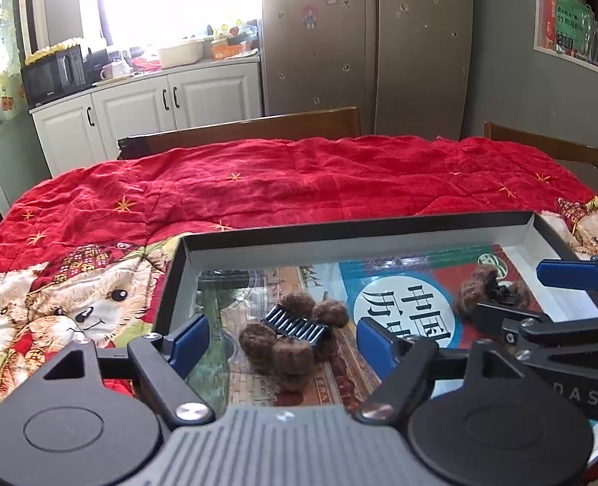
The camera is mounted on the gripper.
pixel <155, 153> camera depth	534 mm.
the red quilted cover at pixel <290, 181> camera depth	338 mm.
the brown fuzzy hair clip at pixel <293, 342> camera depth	155 mm.
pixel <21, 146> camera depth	1296 mm.
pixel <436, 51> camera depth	1074 mm.
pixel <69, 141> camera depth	1389 mm.
